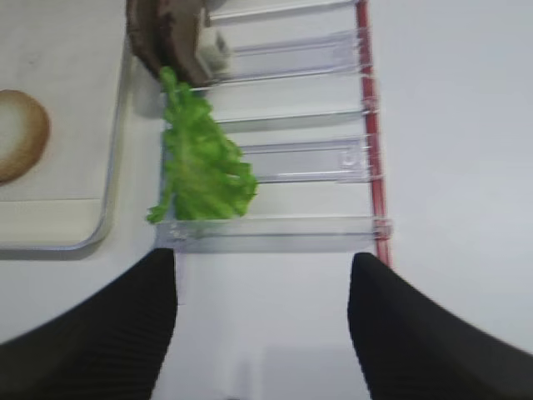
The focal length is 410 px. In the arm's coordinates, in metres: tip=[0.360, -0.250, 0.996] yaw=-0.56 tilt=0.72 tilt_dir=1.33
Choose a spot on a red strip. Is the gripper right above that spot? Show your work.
Red strip: pixel (369, 87)
Spot straight below the gripper: (335, 295)
Error right in the picture ~ 0.036 m
Error up in the picture ~ 0.171 m
Picture right, in the arm's axes = (cos(yaw), sin(yaw)) = (cos(-0.56), sin(-0.56)) = (0.847, -0.531)
Picture up, in the arm's axes = (-sin(yaw), cos(yaw)) = (0.531, 0.847)
Move = error right * picture right + error up * picture up = 0.036 * (0.847, -0.531) + 0.171 * (0.531, 0.847) = (0.121, 0.126) m
New position = tip + move = (0.360, -0.250) + (0.121, 0.126) = (0.481, -0.124) m
Distance to move = sqrt(0.121**2 + 0.126**2) = 0.175 m
Lined up (within 0.02 m)? 0.175 >= 0.02, so no
